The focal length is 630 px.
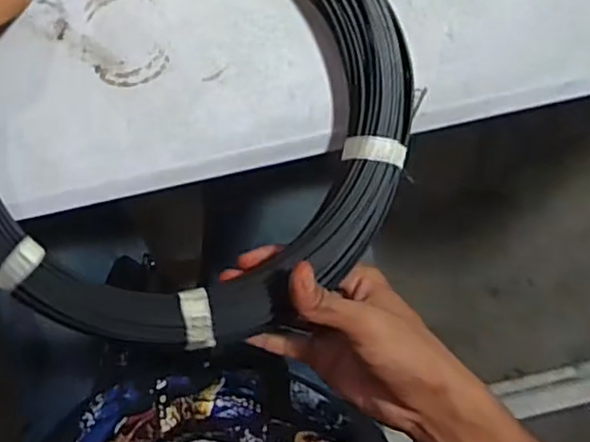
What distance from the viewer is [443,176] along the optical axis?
1.246 metres

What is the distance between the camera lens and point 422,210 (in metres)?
1.252

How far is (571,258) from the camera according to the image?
4.446 feet

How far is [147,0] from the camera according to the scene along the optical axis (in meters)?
0.391

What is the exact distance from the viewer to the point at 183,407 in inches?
20.11

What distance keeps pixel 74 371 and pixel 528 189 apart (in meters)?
0.991

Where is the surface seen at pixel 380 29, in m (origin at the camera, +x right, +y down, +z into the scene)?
(0.050, -0.119, 0.401)

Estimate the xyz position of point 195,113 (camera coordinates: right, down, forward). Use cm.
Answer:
(-6.6, -7.1, 40.5)

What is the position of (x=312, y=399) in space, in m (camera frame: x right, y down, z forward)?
(0.008, 0.146, 0.551)

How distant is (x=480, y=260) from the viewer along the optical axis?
4.296ft

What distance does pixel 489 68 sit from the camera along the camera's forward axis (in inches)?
17.94

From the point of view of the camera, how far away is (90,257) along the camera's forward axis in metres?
0.607

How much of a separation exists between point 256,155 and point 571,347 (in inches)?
44.29

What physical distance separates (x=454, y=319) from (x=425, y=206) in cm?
22.5

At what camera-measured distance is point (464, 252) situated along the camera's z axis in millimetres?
1295

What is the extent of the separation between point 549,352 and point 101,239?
1.014 m

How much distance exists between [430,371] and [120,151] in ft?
0.738

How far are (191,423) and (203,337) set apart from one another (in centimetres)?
15.9
